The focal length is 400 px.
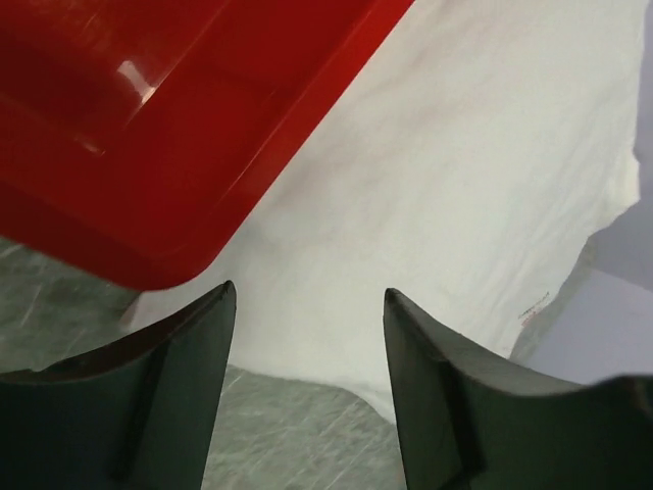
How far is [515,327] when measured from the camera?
658mm

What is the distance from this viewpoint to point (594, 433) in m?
0.039

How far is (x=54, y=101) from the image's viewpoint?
0.465ft

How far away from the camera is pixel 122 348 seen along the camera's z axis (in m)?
0.086

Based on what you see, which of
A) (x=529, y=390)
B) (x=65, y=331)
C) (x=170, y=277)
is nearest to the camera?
(x=529, y=390)

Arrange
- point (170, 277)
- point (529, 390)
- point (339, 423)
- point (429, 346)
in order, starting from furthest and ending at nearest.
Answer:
point (339, 423) > point (170, 277) > point (429, 346) > point (529, 390)

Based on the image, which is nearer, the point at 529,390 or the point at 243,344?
the point at 529,390

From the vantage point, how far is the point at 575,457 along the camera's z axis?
0.136 feet

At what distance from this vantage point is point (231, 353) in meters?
0.260

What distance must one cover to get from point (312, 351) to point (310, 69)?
237 millimetres

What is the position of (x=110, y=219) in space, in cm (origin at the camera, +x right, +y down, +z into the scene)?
(-5.8, -0.7, 10.7)

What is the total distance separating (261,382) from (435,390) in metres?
0.233

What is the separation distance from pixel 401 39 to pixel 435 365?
21.8cm

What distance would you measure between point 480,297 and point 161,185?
44.9 centimetres

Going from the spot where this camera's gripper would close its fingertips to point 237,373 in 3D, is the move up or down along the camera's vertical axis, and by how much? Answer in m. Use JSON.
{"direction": "down", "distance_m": 0.068}

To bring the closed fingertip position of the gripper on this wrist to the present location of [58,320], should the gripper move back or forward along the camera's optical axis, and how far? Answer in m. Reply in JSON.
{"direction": "forward", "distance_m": 0.031}

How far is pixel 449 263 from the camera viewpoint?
405 mm

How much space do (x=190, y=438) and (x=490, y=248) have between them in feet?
1.376

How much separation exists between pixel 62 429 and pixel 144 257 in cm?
6.2

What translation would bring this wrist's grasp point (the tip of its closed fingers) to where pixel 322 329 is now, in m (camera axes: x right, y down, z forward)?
(0.004, 0.046, 0.164)

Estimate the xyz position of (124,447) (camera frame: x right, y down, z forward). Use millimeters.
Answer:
(-36, 36, 70)

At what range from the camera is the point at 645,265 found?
74.5 cm

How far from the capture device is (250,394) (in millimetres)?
291

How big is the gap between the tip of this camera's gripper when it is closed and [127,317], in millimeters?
110

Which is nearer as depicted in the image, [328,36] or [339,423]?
[328,36]

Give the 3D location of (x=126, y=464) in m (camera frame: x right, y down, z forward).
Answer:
(-0.036, 0.040, 0.072)

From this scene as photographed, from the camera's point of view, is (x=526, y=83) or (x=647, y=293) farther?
(x=647, y=293)
